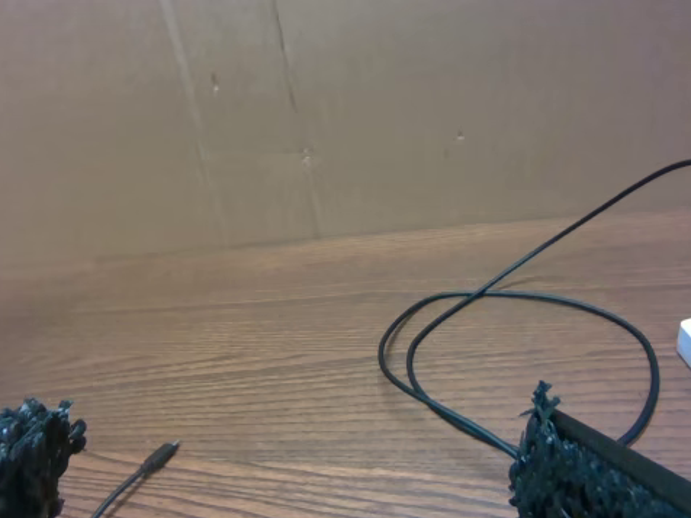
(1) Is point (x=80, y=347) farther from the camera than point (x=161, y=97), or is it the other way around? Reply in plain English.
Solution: That's point (x=161, y=97).
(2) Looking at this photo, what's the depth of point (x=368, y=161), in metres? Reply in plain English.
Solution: Its depth is about 0.605 m.
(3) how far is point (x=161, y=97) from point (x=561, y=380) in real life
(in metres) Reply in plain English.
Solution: Straight line: 0.562 m.
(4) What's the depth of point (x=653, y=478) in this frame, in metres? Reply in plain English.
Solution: Roughly 0.069 m from the viewpoint.
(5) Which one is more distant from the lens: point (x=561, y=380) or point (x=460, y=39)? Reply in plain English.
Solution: Probably point (x=460, y=39).
